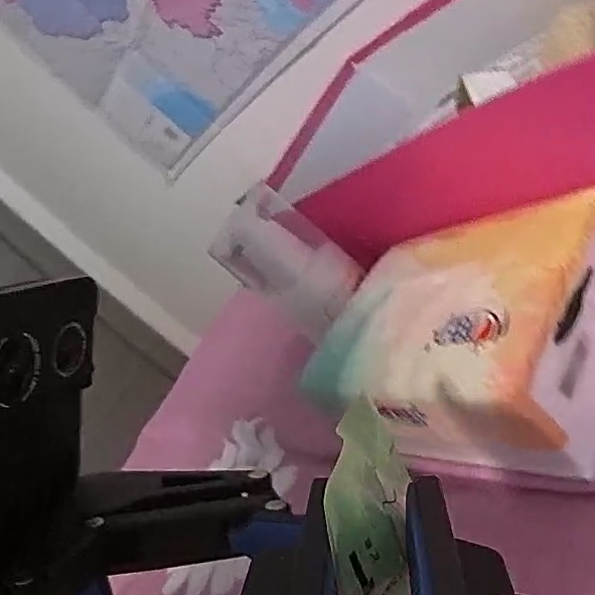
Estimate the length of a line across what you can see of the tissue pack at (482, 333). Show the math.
Physical span ~ 9.6 cm
Endpoints: (440, 461), (525, 206)
Span in pixels = sqrt((525 - 440)**2 + (461 - 206)**2) = 269 px
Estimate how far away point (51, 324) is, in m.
0.170
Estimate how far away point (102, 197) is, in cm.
112.9
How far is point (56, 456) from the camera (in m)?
0.181
